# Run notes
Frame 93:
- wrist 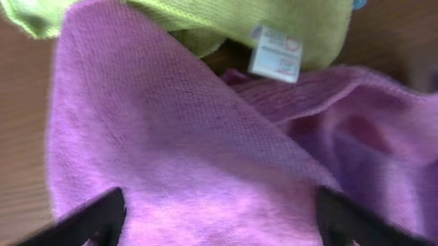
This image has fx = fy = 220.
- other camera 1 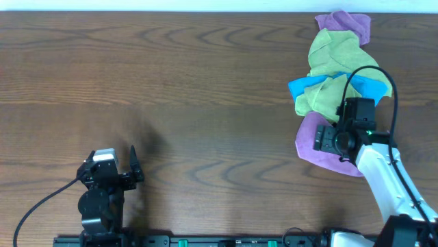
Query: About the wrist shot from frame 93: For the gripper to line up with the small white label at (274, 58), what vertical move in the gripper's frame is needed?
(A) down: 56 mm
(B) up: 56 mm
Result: B
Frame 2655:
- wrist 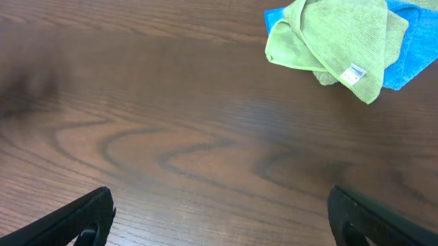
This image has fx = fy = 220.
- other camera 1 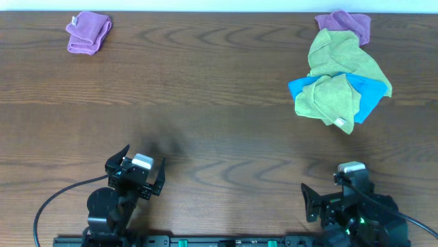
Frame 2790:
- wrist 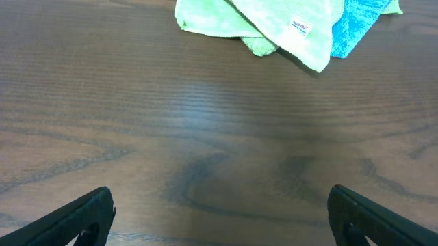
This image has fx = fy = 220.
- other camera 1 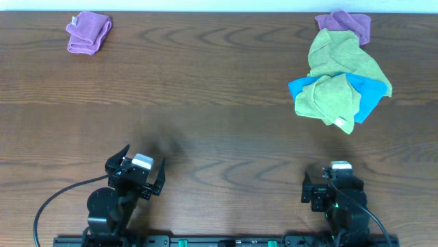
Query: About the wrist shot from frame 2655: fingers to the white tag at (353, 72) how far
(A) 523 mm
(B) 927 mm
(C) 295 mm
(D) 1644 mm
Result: C
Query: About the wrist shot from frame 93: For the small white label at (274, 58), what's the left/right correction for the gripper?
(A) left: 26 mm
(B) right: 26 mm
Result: B
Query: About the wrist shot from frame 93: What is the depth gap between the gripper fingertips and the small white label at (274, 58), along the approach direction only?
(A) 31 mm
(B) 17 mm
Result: A
